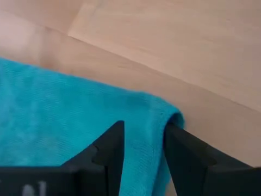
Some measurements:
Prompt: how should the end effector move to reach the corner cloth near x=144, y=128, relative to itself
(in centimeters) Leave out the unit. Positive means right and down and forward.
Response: (-0.1, +1.1, +1.6)

